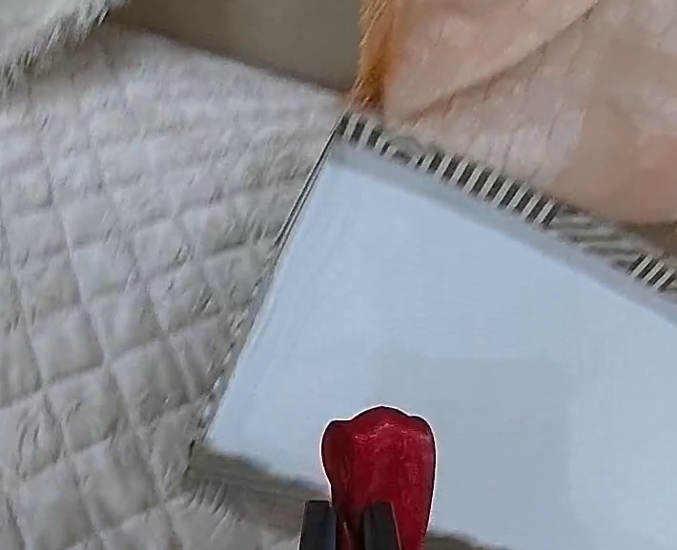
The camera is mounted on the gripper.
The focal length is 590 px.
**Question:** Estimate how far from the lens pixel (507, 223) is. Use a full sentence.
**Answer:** The z-distance from the camera to pixel (507, 223) is 37.1 cm.

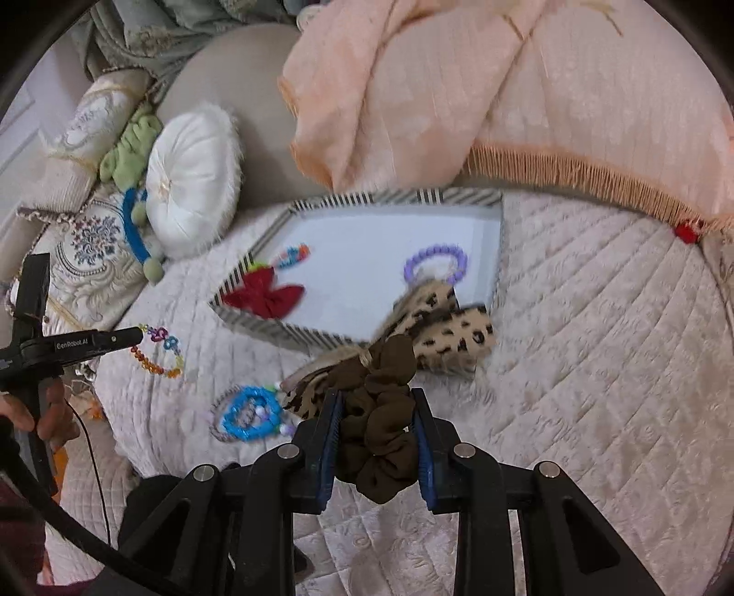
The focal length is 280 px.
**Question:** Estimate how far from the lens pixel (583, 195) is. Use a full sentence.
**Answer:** The z-distance from the camera to pixel (583, 195) is 29.0 cm.

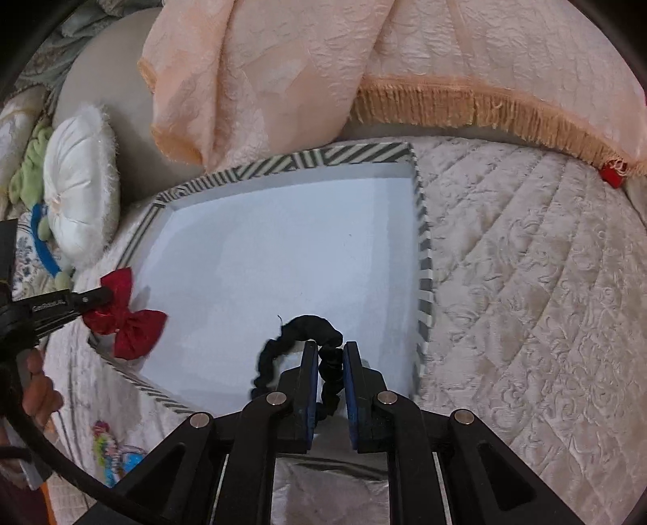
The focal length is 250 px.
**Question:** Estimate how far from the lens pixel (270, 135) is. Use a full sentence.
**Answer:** The z-distance from the camera to pixel (270, 135) is 26.2 cm.

